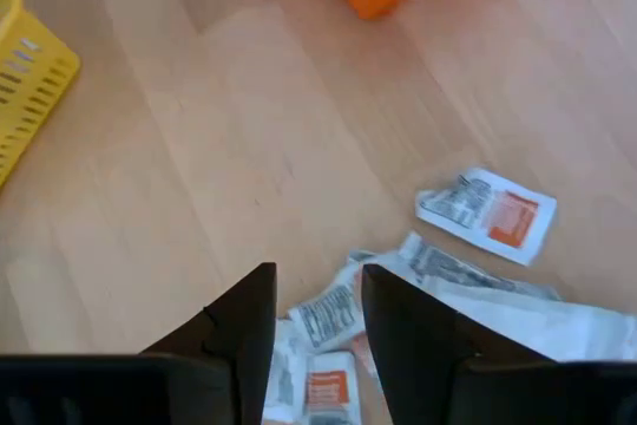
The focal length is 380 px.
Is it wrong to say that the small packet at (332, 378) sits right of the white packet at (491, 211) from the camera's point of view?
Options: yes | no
yes
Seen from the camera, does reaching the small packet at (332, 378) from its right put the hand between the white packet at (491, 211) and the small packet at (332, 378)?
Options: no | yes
yes
